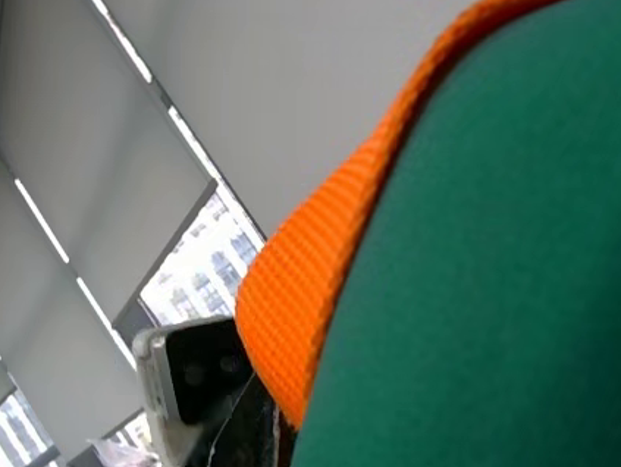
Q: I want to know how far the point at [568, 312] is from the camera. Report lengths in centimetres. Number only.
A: 4.6
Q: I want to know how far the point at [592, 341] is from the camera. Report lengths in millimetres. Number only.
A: 41
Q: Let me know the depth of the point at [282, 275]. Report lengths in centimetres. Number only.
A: 6.6
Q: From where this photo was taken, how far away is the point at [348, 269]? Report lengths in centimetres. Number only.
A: 6.0
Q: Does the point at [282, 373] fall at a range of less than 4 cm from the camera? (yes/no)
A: No
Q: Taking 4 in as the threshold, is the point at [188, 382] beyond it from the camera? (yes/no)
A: Yes
